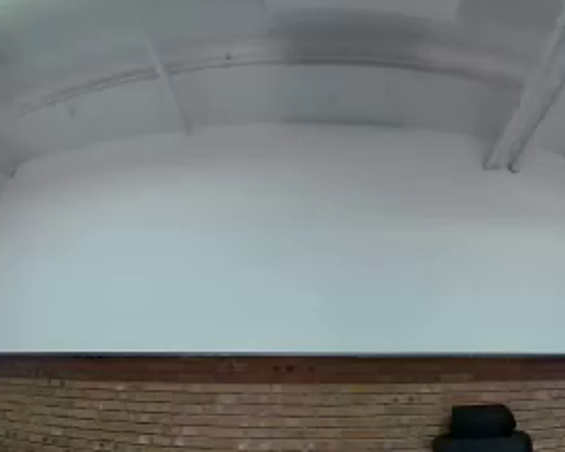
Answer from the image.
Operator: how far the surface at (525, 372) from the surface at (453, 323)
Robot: About 58 cm, straight-line.
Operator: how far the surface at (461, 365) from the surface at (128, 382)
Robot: About 190 cm, straight-line.
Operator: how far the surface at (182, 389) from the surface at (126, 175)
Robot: About 155 cm, straight-line.
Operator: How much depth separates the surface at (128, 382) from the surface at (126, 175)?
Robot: It's 71 cm farther away.
